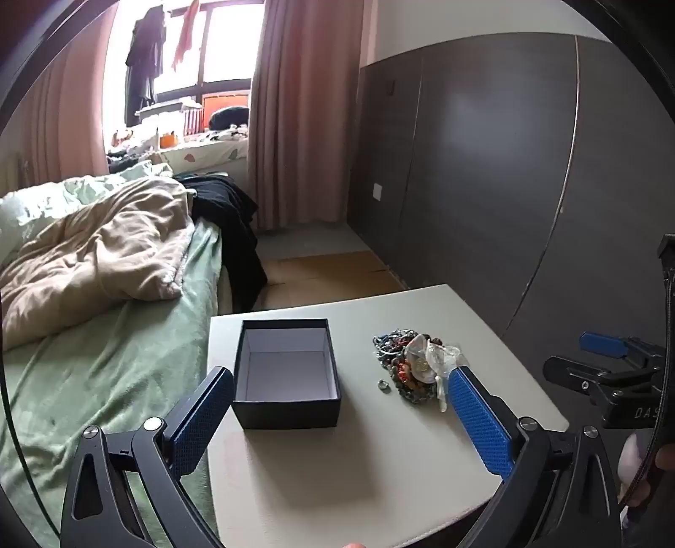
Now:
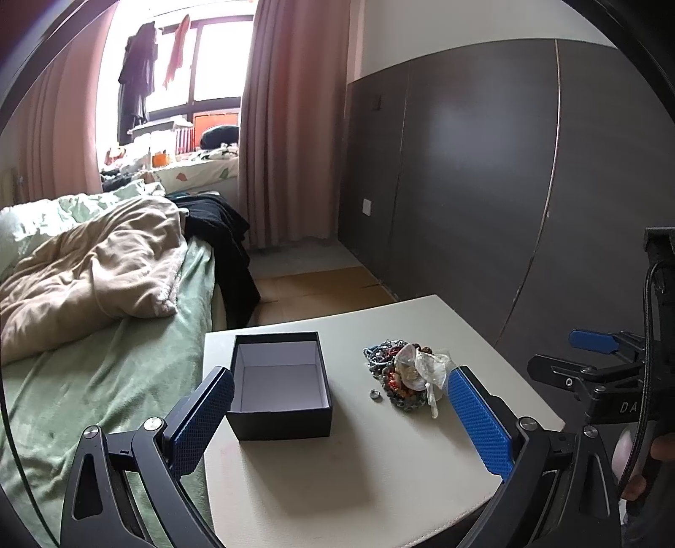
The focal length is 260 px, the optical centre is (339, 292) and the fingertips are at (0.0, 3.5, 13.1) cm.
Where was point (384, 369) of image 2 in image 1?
[393, 359]
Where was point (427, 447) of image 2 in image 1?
[434, 442]
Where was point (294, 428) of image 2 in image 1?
[301, 419]
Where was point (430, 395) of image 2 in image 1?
[439, 388]
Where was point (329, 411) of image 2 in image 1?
[337, 402]
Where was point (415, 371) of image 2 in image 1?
[425, 363]
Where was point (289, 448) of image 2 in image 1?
[294, 438]
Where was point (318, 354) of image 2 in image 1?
[327, 341]
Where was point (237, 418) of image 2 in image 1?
[242, 408]
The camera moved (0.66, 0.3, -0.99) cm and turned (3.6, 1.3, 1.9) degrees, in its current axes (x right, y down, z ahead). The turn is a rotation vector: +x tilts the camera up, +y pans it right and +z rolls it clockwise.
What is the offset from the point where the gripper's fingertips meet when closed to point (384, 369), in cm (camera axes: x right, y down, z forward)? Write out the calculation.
Same point in image 1: (393, 359)
Lens distortion: small
Without the rotation = (393, 359) rotated by (-3.6, -1.3, -1.9) degrees = (390, 375)
Parallax in x = 390 - 384 = 6 px, too small to triangulate
Depth by eye: about 31.1 cm
Right of the camera: about 5.6 cm
Down from the camera: about 9.6 cm
From the fingertips = (right, down, depth) - fingertips = (5.6, 9.6, 31.1) - (0.0, 3.5, 13.1) = (5.6, 6.1, 18.0) cm
Would closing now pinch that exact spot? no
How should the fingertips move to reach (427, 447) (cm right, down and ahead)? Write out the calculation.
Same point in image 1: (434, 442)
Lens distortion: too large to triangulate
Depth by eye: about 23.9 cm
Right of the camera: about 9.7 cm
Down from the camera: about 17.1 cm
From the fingertips = (right, down, depth) - fingertips = (9.7, 17.1, 23.9) - (0.0, 3.5, 13.1) = (9.7, 13.6, 10.8) cm
Would closing now pinch that exact spot? no
